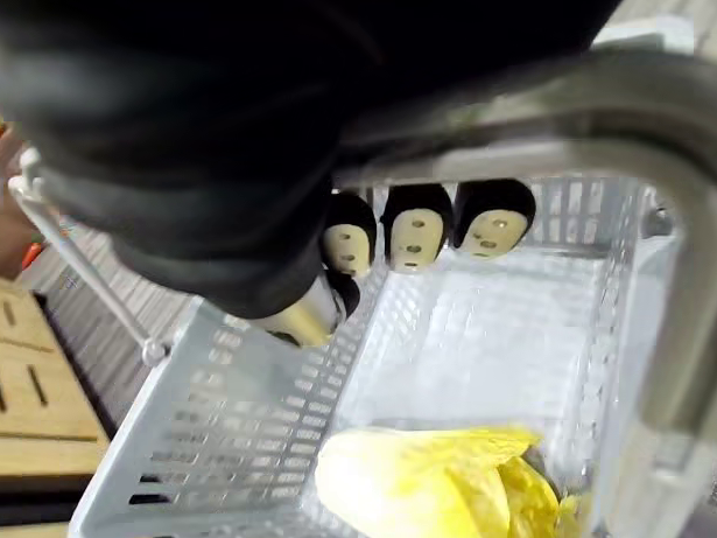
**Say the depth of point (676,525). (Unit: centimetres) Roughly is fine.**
The depth is 7 cm.

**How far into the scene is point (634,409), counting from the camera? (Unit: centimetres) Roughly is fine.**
About 7 cm.

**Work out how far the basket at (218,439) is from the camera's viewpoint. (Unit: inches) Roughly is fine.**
10 in from the camera.

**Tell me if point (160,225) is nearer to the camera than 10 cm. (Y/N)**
Y

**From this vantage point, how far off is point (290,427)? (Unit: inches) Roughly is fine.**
I'd estimate 12 in.

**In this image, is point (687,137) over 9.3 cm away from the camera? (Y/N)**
N

